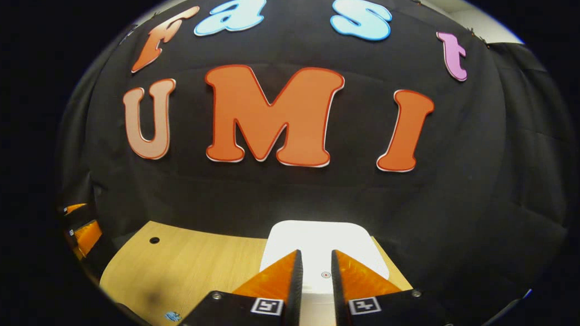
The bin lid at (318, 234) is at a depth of twelve inches.
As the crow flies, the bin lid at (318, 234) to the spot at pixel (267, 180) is ten inches.
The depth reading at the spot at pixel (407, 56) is thirteen inches.
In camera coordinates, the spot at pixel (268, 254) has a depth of ten inches.
